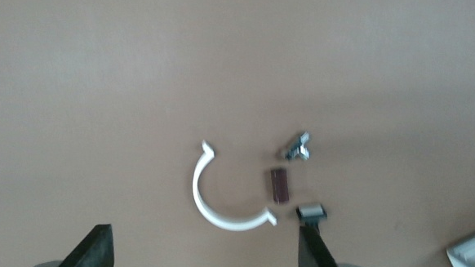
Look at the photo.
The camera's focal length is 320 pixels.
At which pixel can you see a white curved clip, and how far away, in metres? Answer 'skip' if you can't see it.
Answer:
x=211, y=215, 0.583 m
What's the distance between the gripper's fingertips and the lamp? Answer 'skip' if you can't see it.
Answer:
skip
